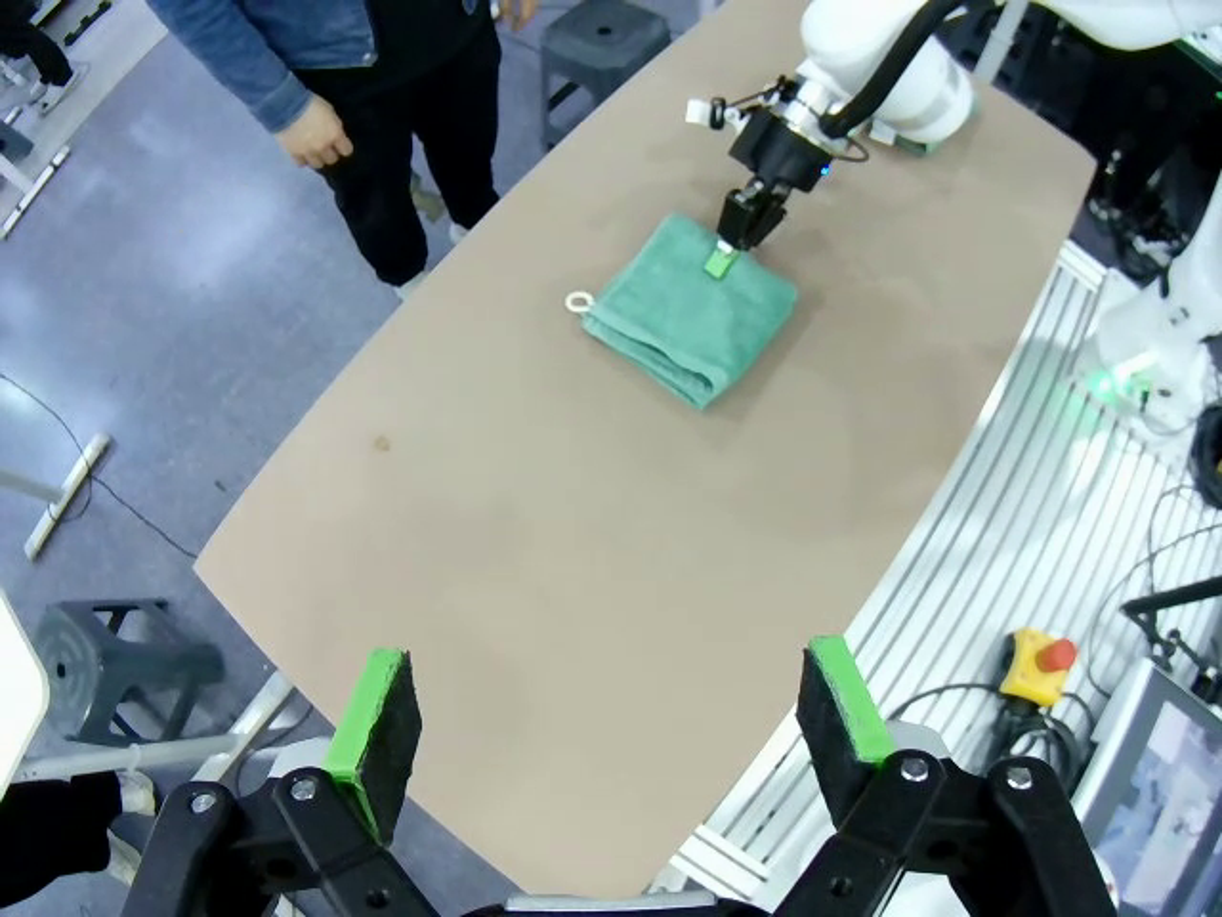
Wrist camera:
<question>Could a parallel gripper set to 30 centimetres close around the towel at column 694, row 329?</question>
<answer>yes</answer>
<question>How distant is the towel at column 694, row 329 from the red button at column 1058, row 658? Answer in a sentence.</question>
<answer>Measured in 3D, the distance from the red button at column 1058, row 658 to the towel at column 694, row 329 is 55.3 centimetres.</answer>
